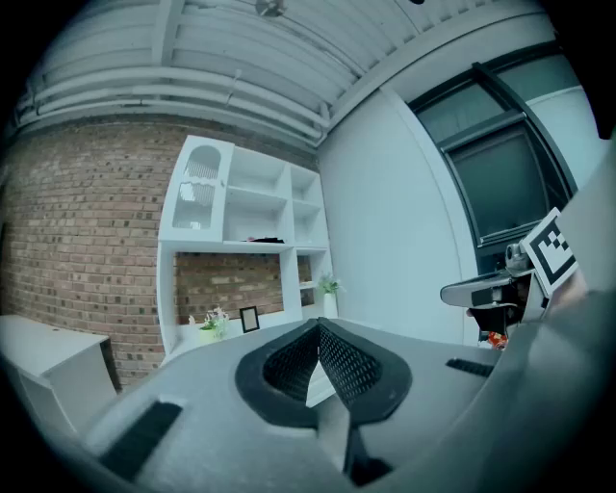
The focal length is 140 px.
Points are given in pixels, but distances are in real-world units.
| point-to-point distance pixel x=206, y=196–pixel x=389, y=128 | 56.1 in |
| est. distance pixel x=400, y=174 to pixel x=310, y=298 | 47.5 in |
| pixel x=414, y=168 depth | 32.4 in |
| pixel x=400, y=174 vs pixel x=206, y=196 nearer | Pixel x=206, y=196 |
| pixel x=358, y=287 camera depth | 46.5 in |
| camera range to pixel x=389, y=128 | 36.9 in |
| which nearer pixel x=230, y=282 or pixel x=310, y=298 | Pixel x=230, y=282 |
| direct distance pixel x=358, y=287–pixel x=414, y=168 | 39.8 in |
